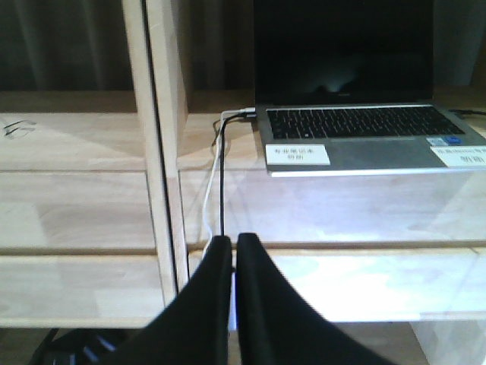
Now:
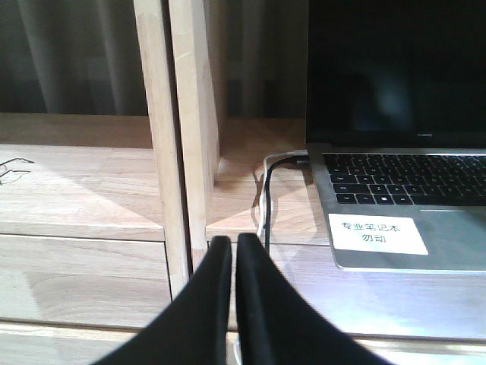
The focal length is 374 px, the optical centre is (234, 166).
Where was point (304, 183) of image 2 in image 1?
[252, 130]
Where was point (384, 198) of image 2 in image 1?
[307, 135]
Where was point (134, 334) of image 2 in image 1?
[124, 253]
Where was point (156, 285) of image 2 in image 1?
[141, 208]
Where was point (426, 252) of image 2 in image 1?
[329, 163]
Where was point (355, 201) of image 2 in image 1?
[286, 137]
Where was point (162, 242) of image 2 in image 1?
[144, 172]
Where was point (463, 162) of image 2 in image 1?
[369, 111]
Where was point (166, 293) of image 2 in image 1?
[148, 216]
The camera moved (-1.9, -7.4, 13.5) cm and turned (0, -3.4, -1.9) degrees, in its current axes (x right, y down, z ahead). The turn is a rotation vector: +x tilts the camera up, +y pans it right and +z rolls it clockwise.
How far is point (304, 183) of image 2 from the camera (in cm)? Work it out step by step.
Same point in image 1: (252, 130)
Lens distortion: small
Without the rotation = (252, 130) rotated by (0, 3.4, 1.9) degrees = (276, 131)
Parallax in y = 131 - 183 = -52 px
Pixels from centre = 131 - 166 = -35 px
Depth = (focal length * move down - pixels from centre * move ahead) / parallax = (374 * (-7.4) - (-35) * 13.5) / (-52) = (-2767.6 - (-472.5)) / (-52) = -2295.1 / (-52) = 44.1 cm
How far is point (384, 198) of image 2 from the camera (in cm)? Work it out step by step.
Same point in image 1: (307, 135)
Lens distortion: small
Without the rotation = (307, 135) rotated by (0, 3.4, 1.9) degrees = (331, 137)
Parallax in y = 137 - 198 = -61 px
Pixels from centre = 137 - 166 = -29 px
Depth = (focal length * move down - pixels from centre * move ahead) / parallax = (374 * (-7.4) - (-29) * 13.5) / (-61) = (-2767.6 - (-391.5)) / (-61) = -2376.1 / (-61) = 39.0 cm
